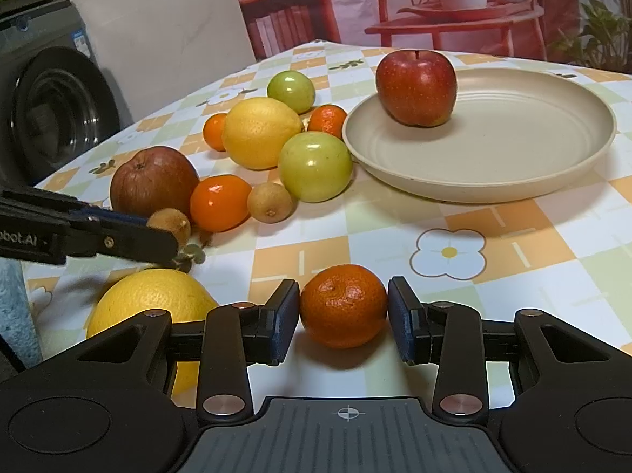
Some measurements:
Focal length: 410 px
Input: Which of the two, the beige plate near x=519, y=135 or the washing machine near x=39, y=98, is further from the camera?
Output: The washing machine.
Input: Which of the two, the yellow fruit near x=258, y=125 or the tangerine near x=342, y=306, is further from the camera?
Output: The yellow fruit.
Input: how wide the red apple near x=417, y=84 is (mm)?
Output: 61 mm.
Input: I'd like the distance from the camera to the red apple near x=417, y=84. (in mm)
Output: 282 mm.
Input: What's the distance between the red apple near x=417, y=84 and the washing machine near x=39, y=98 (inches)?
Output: 49.4 in.
